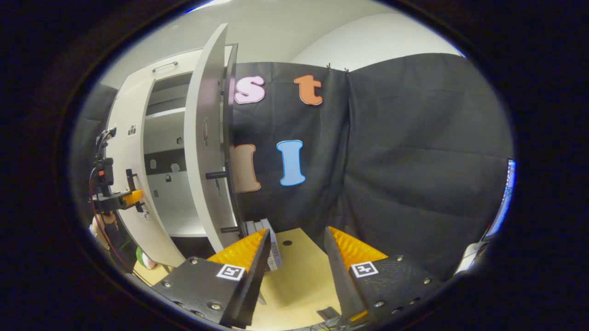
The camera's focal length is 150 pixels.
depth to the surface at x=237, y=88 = 0.671 metres.
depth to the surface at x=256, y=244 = 0.109 metres.
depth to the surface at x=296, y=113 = 0.793 metres.
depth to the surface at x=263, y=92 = 0.723 metres.
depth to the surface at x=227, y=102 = 0.309 metres.
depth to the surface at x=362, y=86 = 0.761 metres.
